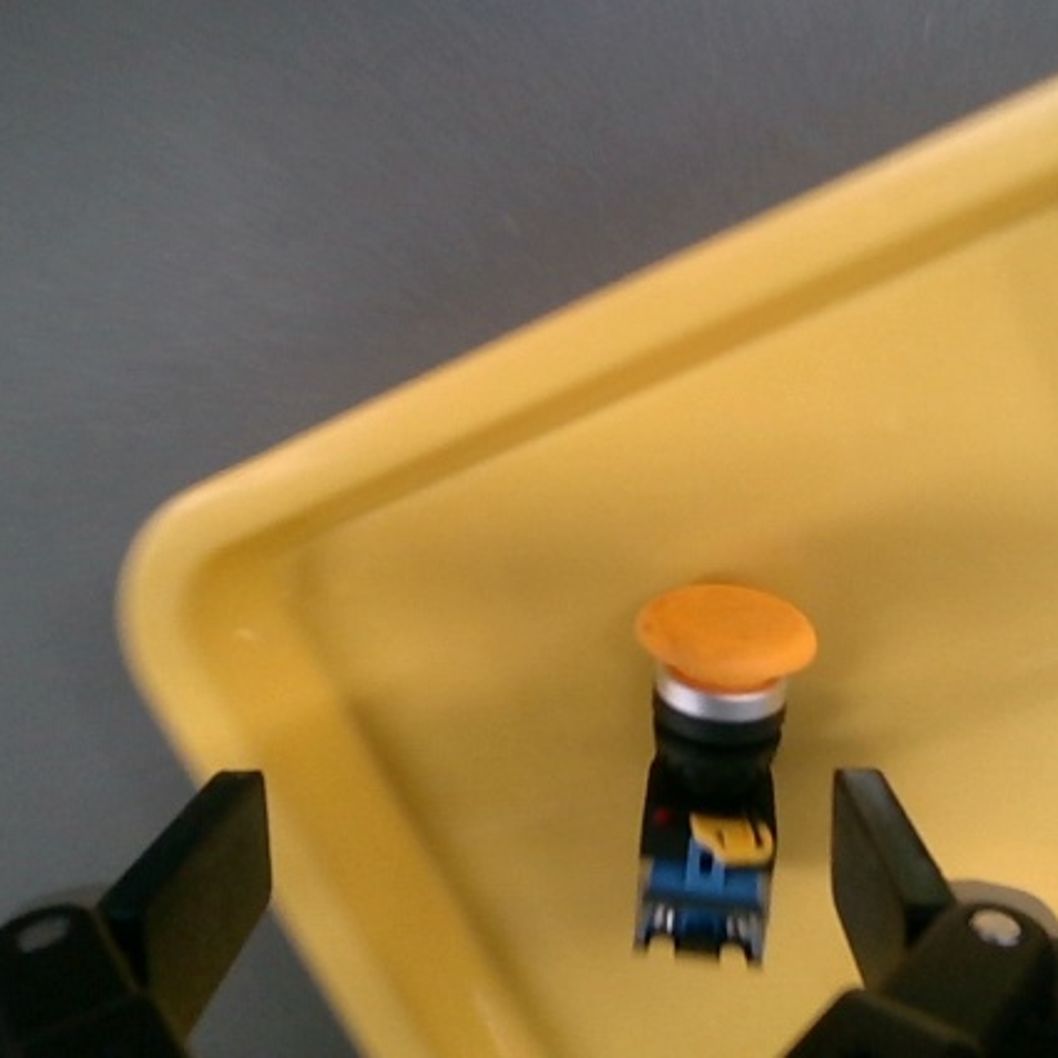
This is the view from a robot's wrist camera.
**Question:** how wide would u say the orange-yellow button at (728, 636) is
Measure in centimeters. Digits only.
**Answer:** 3.8

